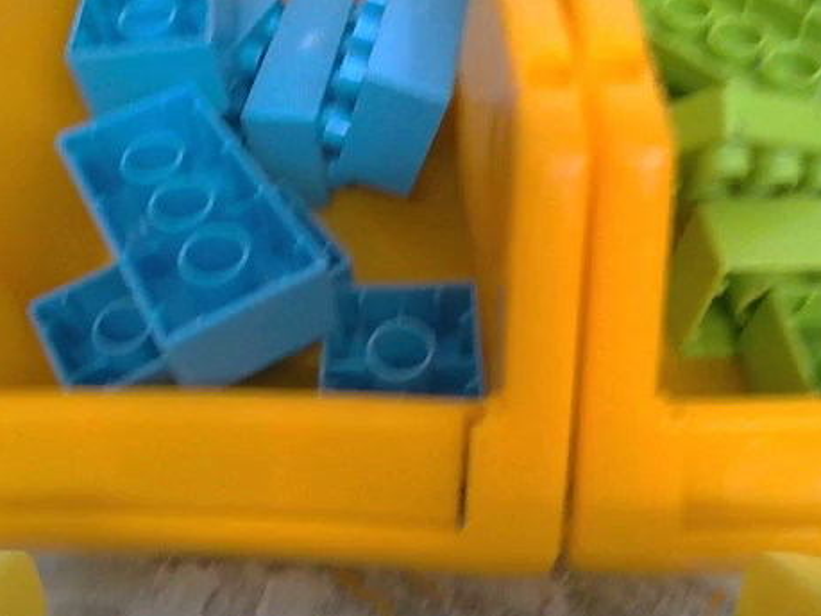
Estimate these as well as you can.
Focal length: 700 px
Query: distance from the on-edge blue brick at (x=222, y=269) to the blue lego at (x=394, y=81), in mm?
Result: 59 mm
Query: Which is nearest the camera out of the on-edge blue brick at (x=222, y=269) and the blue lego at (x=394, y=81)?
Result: the on-edge blue brick
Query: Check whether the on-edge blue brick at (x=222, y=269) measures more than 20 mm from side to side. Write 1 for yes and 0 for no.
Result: 1
